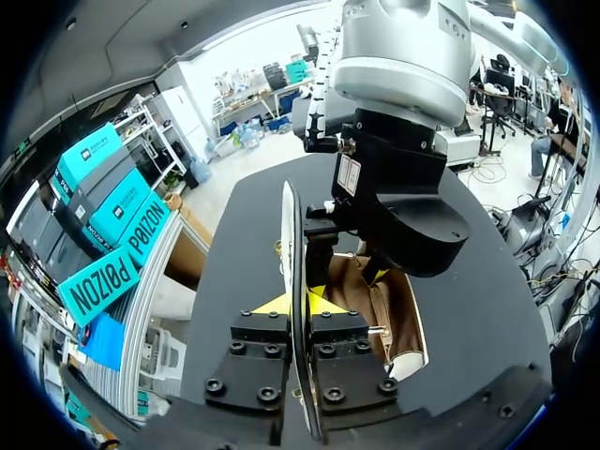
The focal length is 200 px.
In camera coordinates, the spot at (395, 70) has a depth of 70 millimeters.
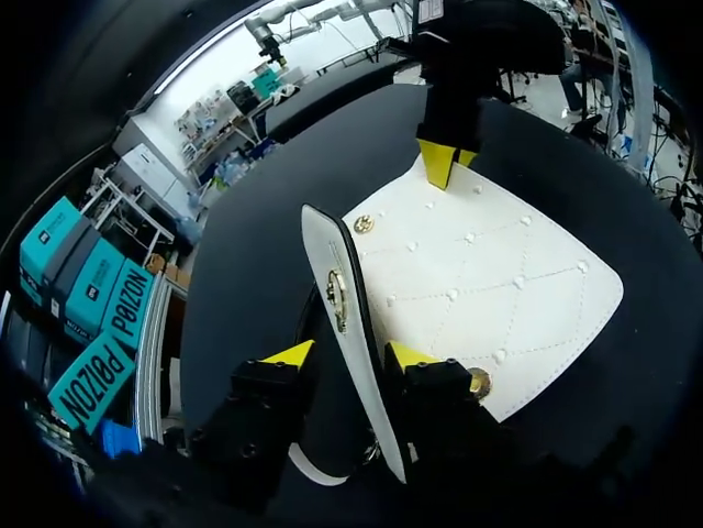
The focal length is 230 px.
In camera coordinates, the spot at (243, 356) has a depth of 232 millimeters.
